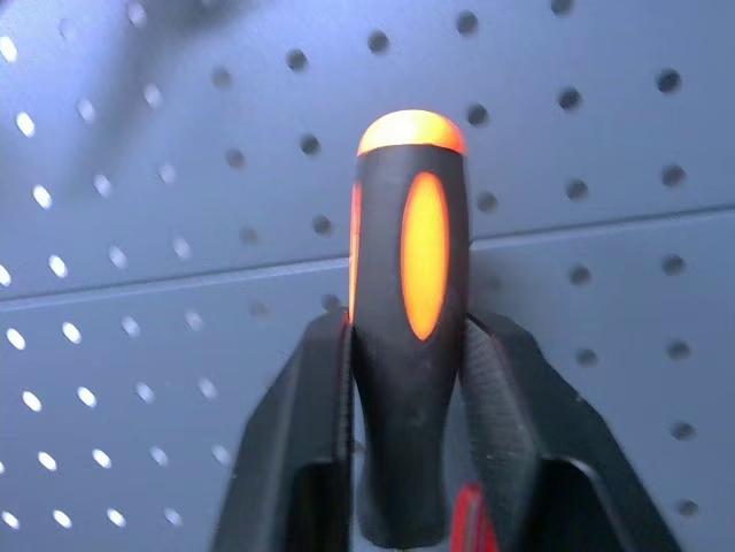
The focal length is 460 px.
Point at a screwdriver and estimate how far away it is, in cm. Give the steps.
Position in the image: (409, 227)
Opposite edges: (353, 330), (463, 330)
Size in pixels = 463 - 353 = 110 px
Actual size ≈ 2.2 cm
Distance from the camera = focal length · actual size / size in pixels = 460 · 2.2 / 110 = 9.2 cm
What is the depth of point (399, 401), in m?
0.086
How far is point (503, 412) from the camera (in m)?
0.069
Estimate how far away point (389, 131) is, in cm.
8.9
